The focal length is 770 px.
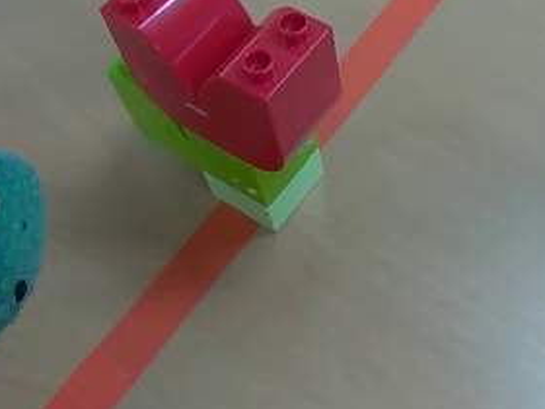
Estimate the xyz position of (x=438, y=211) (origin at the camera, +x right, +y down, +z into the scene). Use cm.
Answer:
(6.6, 0.3, 30.0)

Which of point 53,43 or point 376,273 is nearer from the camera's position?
point 376,273

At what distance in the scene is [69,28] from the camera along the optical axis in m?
0.38

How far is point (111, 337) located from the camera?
11.75 inches

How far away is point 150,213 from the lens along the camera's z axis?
12.66 inches

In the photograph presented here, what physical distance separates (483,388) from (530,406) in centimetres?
1.7

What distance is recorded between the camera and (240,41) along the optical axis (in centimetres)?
24.4

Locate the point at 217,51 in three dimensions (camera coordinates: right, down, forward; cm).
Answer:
(-1.7, -4.8, 24.3)

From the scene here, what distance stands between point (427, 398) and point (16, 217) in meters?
0.19

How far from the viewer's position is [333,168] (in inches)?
12.48

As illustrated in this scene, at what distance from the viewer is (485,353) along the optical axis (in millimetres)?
270

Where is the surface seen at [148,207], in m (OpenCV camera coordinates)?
(-0.048, 0.001, 0.323)

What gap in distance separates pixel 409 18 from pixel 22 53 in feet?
0.59

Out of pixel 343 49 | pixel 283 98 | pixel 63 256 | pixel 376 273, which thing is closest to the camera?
pixel 283 98

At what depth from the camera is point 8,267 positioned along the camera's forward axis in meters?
0.11

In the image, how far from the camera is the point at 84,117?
1.147 ft

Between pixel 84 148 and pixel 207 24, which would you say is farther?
pixel 84 148

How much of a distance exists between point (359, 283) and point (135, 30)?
0.12 m

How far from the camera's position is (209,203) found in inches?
12.56

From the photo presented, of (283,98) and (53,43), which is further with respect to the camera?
(53,43)

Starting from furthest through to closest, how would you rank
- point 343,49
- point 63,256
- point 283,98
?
point 343,49
point 63,256
point 283,98

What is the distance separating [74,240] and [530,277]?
0.18 metres

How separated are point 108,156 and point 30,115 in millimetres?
44
